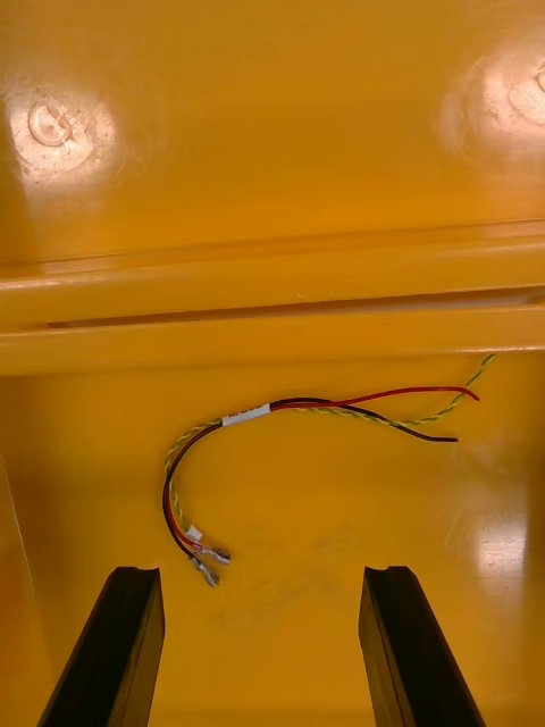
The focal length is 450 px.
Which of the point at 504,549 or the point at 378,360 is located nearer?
the point at 378,360

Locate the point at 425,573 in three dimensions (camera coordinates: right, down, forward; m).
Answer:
(0.086, 0.111, 0.236)

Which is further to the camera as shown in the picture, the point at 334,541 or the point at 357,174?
the point at 334,541

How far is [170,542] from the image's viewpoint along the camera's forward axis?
9.36 inches

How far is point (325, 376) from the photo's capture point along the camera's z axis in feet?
0.689

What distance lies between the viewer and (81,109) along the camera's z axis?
186 millimetres

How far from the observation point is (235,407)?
0.216 meters

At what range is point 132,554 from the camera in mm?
241

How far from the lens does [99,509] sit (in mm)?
235

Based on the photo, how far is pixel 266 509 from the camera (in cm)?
23.0

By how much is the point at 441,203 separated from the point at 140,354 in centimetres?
13.9

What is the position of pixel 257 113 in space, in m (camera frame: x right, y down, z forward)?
(-0.002, -0.103, 0.183)

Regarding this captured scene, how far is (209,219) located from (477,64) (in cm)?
12.3

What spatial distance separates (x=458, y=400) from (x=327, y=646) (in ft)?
0.522

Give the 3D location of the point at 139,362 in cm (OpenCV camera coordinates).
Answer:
(-4.0, 0.0, 14.6)

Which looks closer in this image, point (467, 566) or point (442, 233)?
point (442, 233)

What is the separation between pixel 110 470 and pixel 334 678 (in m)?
0.177

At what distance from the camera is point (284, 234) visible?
0.195 metres

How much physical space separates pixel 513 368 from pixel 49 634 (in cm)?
29.1

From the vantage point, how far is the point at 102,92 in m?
0.184

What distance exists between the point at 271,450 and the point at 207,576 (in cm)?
7.9

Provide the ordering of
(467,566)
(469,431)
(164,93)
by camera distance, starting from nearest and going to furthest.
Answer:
(164,93), (469,431), (467,566)

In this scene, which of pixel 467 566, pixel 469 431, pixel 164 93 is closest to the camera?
pixel 164 93
